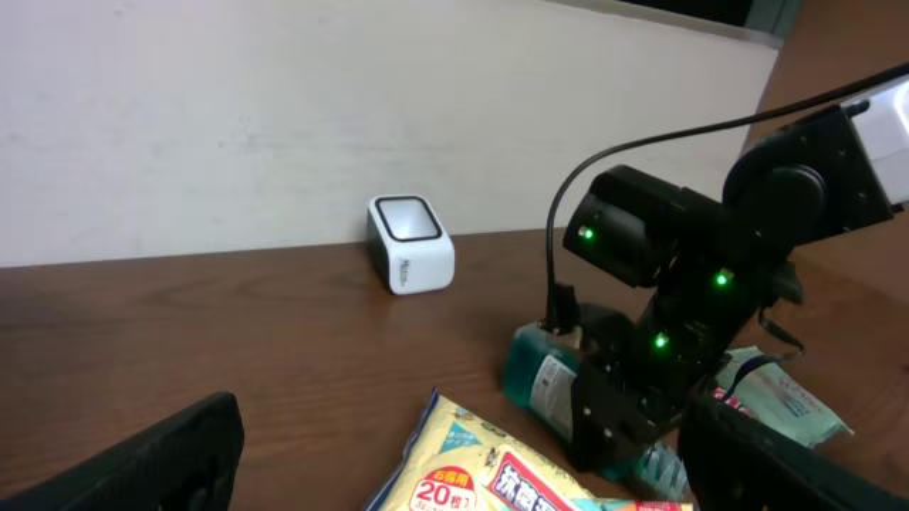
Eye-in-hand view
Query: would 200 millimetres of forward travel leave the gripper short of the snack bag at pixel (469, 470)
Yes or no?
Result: No.
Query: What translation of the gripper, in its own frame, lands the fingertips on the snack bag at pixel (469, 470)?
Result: Right by 8 millimetres / down by 179 millimetres / forward by 132 millimetres.
